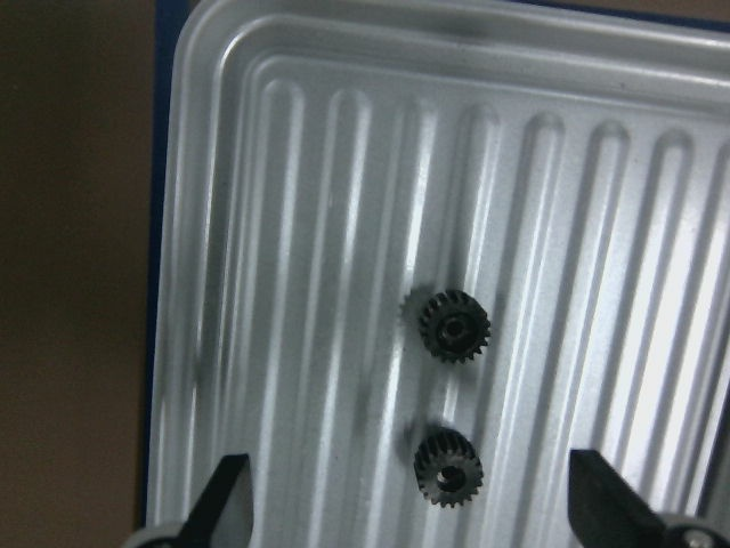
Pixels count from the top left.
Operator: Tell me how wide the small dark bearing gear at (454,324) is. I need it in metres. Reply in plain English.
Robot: The small dark bearing gear at (454,324) measures 0.021 meters across.
